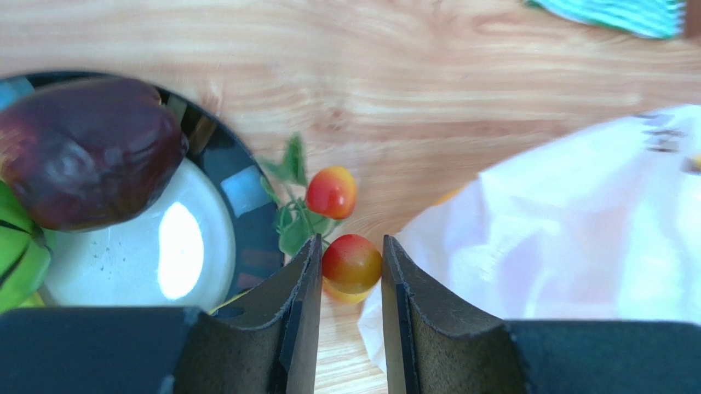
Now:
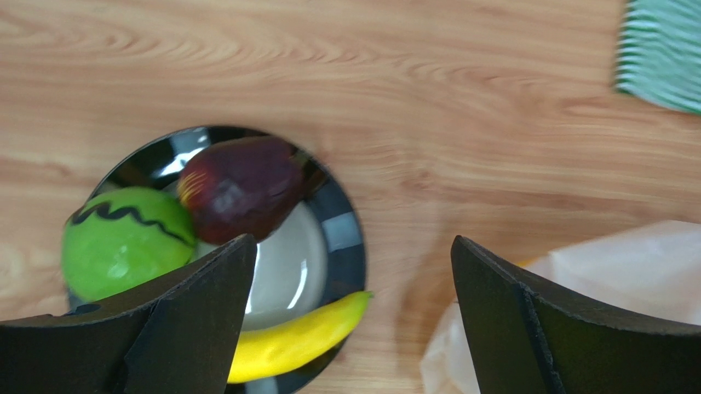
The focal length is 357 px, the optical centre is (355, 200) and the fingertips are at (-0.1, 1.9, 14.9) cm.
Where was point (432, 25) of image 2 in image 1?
out of view
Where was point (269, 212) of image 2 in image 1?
[135, 174]
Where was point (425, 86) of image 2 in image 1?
[323, 8]
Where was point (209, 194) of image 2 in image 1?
[34, 158]
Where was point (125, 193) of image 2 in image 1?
out of view
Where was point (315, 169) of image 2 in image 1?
[199, 118]
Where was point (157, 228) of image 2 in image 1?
out of view
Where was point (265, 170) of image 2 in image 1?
[118, 120]
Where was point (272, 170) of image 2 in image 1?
[128, 119]
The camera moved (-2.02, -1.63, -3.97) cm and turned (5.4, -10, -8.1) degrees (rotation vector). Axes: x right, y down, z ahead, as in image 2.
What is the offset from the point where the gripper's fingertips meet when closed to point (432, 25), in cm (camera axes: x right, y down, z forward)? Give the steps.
Same point in image 1: out of view, so can't triangulate
Estimated depth ~ 33.0 cm
Right of the camera = (x - centre x) * depth / focal length = (432 - 355) * 33.0 / 357 = 7.1 cm
Down from the camera = (y - centre y) * depth / focal length = (25 - 200) * 33.0 / 357 = -16.2 cm
From the fingertips = (right, down, depth) - fingertips = (7.1, -16.2, 33.0) - (-0.1, 1.9, 14.9) = (7.2, -18.1, 18.1) cm
Between the fingers? no
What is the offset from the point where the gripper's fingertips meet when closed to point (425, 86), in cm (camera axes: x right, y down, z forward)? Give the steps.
Same point in image 1: (323, 8)
Lens distortion: small
With the camera's turn undone = (323, 8) rotated by (-5.4, 10, 8.1) degrees = (409, 50)
Parallax in y = 50 - 86 = -36 px
Pixels from centre = 50 - 200 = -150 px
Depth = (focal length * move down - pixels from centre * move ahead) / parallax = (357 * (-1.63) - (-150) * (-3.97)) / (-36) = (-581.91 - 595.5) / (-36) = -1177.41 / (-36) = 32.7 cm
Right of the camera = (x - centre x) * depth / focal length = (425 - 355) * 32.7 / 357 = 6.4 cm
Down from the camera = (y - centre y) * depth / focal length = (86 - 200) * 32.7 / 357 = -10.4 cm
From the fingertips = (right, down, depth) - fingertips = (6.4, -10.4, 32.7) - (-0.1, 1.9, 14.9) = (6.5, -12.3, 17.8) cm
Between the fingers? no
